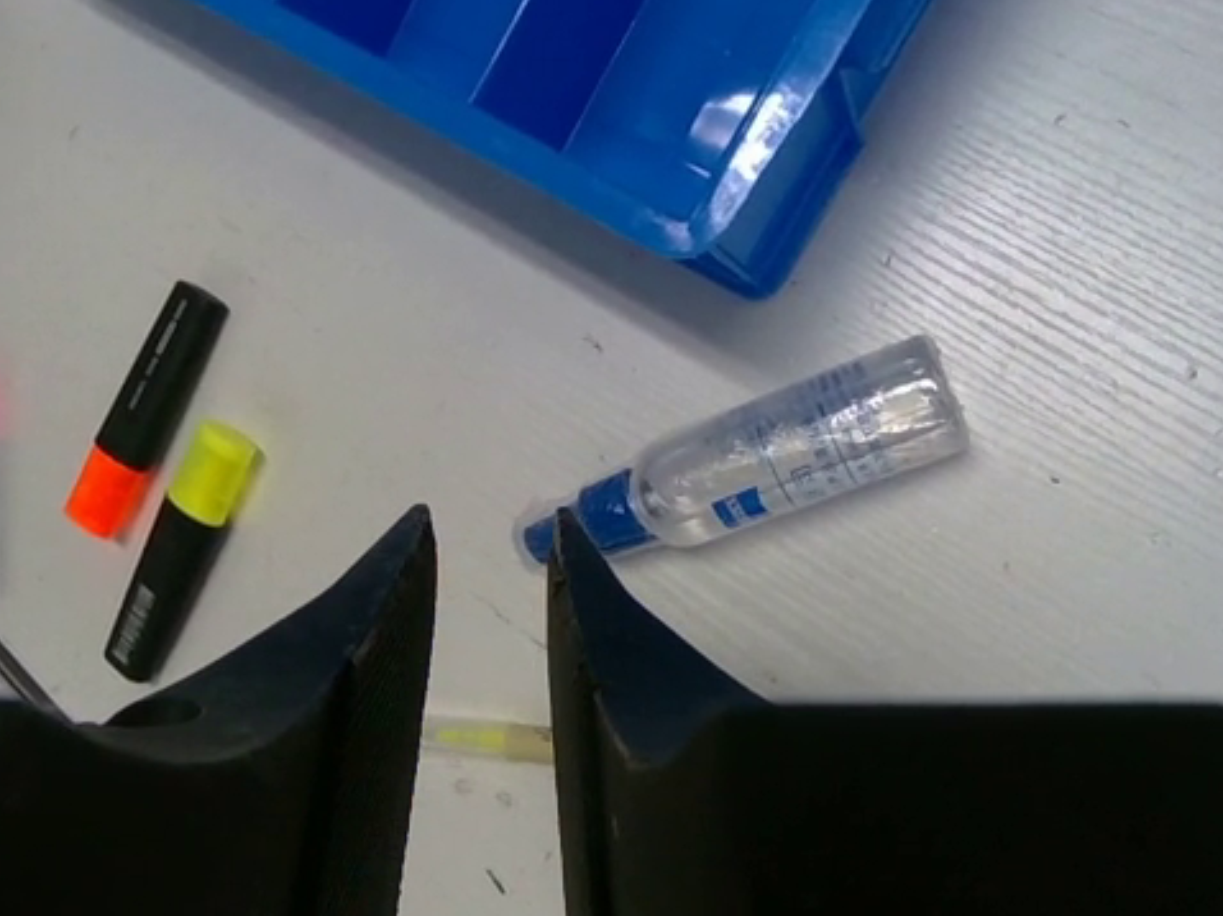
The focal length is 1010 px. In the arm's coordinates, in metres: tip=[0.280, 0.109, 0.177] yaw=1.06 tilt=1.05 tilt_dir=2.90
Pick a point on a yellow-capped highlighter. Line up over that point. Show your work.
Yellow-capped highlighter: at (211, 482)
Where the gripper would land: (725, 530)
Error right in the image: about -0.194 m
Error up in the image: about 0.015 m
Image right, in the arm's axes = (cos(yaw), sin(yaw)) = (cos(1.06), sin(1.06)) = (0.489, 0.872)
Image up, in the arm's axes = (-sin(yaw), cos(yaw)) = (-0.872, 0.489)
Move = error right * image right + error up * image up = -0.194 * (0.489, 0.872) + 0.015 * (-0.872, 0.489) = (-0.108, -0.162) m
Goal = tip + move = (0.280, 0.109) + (-0.108, -0.162) = (0.172, -0.053) m
Distance to move = sqrt((-0.108)^2 + (-0.162)^2) = 0.195 m
Lined up before moving (within 0.02 m)? 0.195 >= 0.02, so no
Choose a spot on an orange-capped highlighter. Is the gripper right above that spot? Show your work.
Orange-capped highlighter: at (136, 431)
Where the gripper would land: (725, 530)
Error right in the image: about -0.232 m
Error up in the image: about 0.035 m
Image right, in the arm's axes = (cos(yaw), sin(yaw)) = (cos(1.06), sin(1.06)) = (0.489, 0.872)
Image up, in the arm's axes = (-sin(yaw), cos(yaw)) = (-0.872, 0.489)
Move = error right * image right + error up * image up = -0.232 * (0.489, 0.872) + 0.035 * (-0.872, 0.489) = (-0.144, -0.185) m
Goal = tip + move = (0.280, 0.109) + (-0.144, -0.185) = (0.136, -0.076) m
Distance to move = sqrt((-0.144)^2 + (-0.185)^2) = 0.234 m
Lined up (within 0.02 m)? 0.234 >= 0.02, so no
